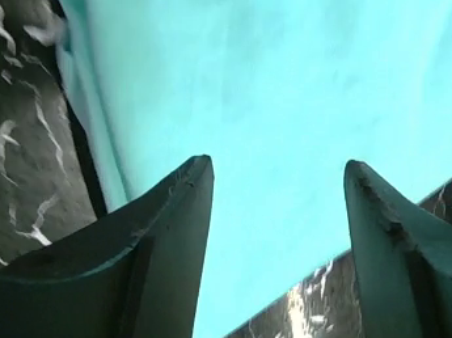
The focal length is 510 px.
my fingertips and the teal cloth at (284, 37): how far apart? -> Roughly 0.110 m
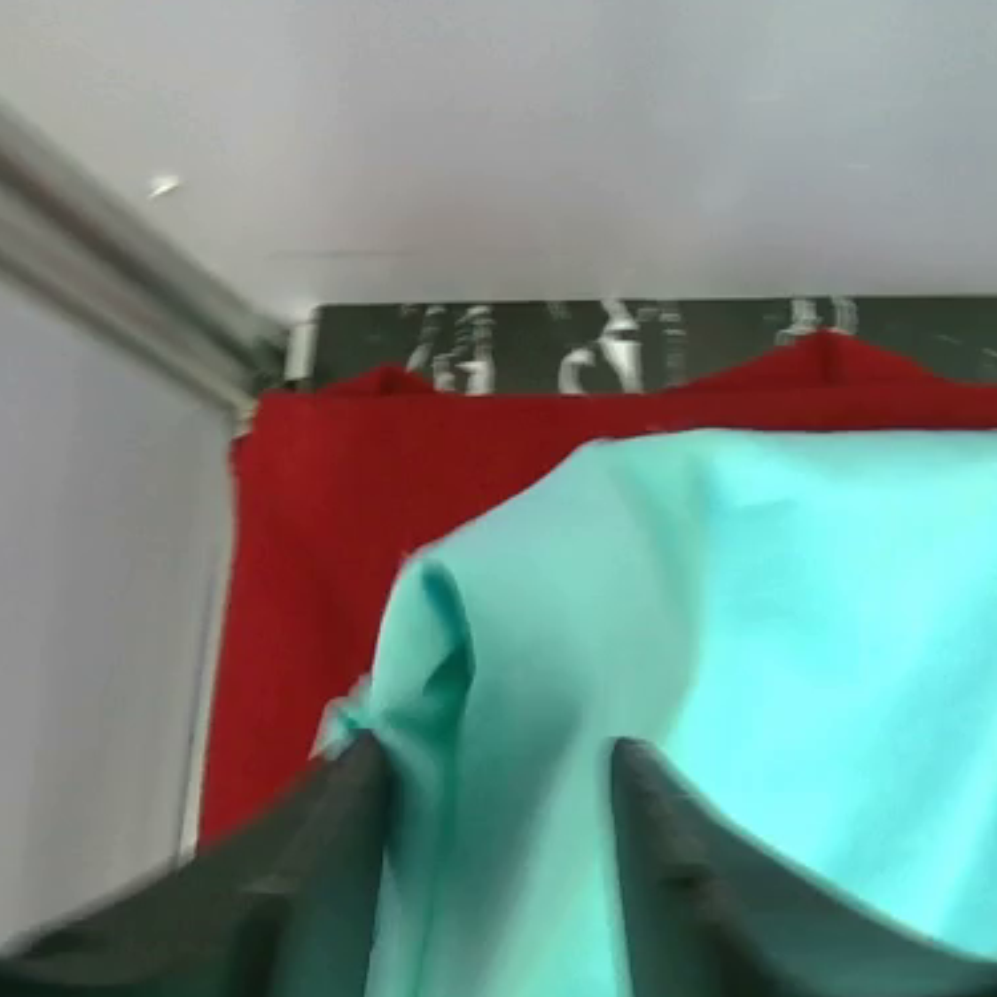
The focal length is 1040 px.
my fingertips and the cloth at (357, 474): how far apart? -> Roughly 0.203 m
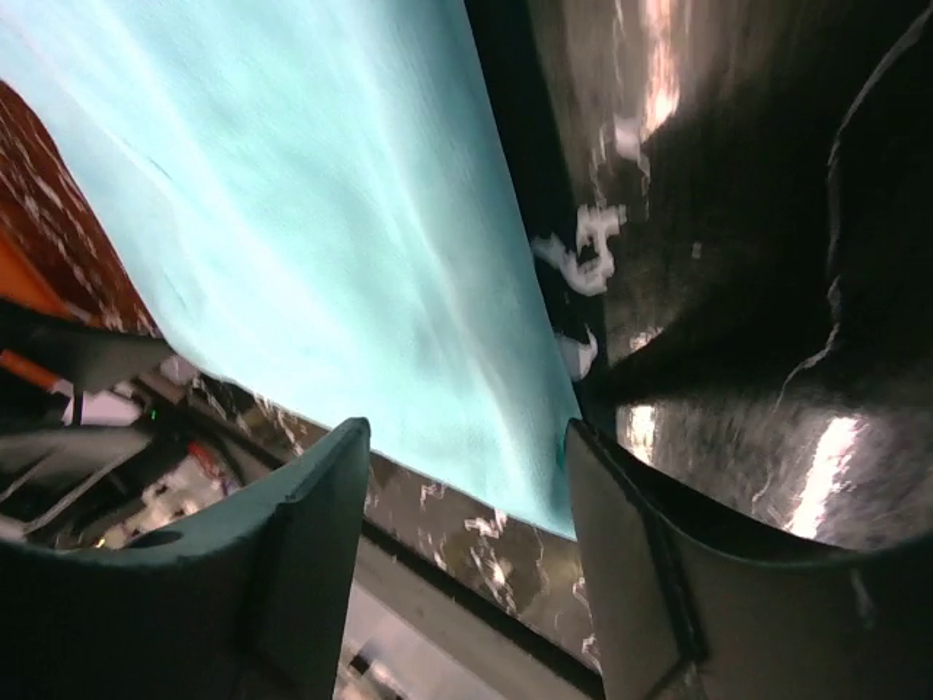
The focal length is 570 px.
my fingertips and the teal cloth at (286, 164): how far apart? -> Roughly 0.083 m
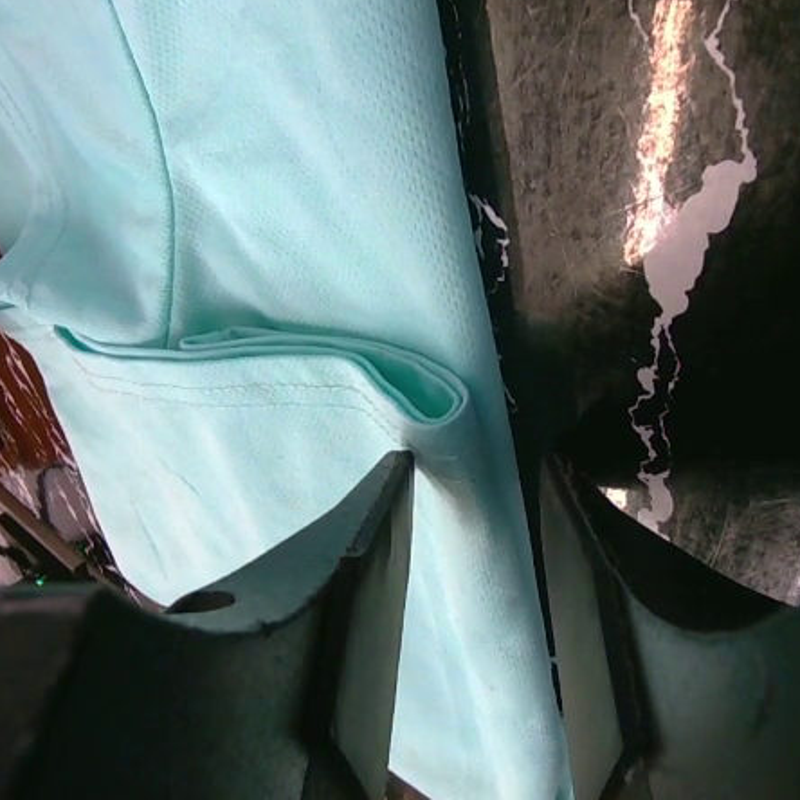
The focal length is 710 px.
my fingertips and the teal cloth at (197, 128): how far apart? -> Roughly 0.097 m
